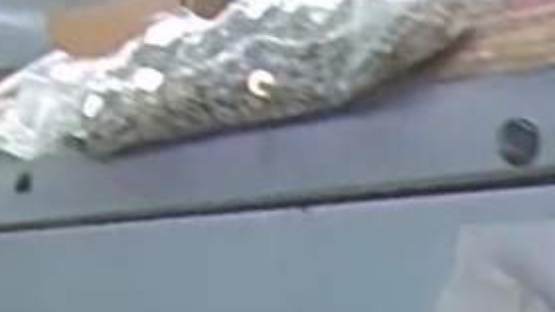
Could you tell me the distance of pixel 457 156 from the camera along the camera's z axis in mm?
373

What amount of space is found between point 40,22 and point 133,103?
121.3 centimetres

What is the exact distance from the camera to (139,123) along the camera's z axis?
1.378 feet

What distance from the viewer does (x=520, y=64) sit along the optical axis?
35.8cm

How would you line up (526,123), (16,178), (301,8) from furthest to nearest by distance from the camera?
1. (16,178)
2. (301,8)
3. (526,123)

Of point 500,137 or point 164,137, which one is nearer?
point 500,137

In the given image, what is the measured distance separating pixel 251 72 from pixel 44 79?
114mm

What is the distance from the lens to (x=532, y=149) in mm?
355

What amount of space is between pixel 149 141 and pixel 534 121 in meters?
0.136

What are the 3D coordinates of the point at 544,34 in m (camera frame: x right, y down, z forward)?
(0.078, -0.035, 0.356)

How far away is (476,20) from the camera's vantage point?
0.366 meters

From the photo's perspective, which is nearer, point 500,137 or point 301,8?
point 500,137

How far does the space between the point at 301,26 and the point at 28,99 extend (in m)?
0.123

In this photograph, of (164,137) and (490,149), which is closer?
(490,149)

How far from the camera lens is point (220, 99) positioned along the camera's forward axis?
394 millimetres

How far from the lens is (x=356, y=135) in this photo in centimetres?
39.4

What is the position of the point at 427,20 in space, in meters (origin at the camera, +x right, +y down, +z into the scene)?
(0.044, -0.040, 0.362)

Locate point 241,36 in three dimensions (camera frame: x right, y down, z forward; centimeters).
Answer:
(-1.1, -3.8, 39.4)

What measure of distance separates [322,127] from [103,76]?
3.34 inches

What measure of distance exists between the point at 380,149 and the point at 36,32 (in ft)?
4.092

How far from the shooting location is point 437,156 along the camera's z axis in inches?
14.89

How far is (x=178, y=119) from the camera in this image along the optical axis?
40.9cm

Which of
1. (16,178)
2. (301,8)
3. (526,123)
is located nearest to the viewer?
(526,123)
